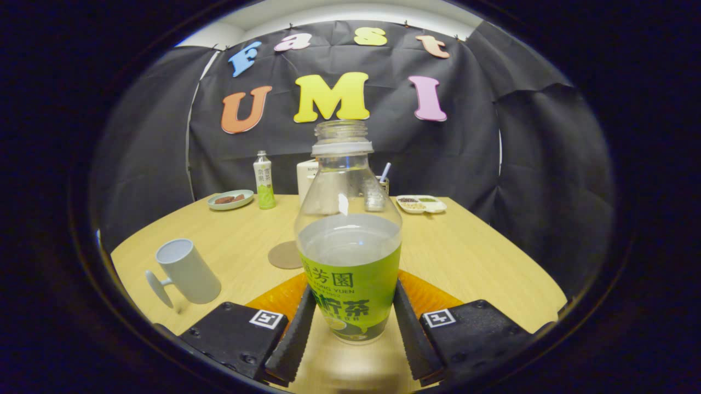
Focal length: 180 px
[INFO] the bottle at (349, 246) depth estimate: 8.4 cm.
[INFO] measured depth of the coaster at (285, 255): 28.5 cm.
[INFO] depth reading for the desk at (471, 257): 27.4 cm.
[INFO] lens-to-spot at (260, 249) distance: 29.8 cm.
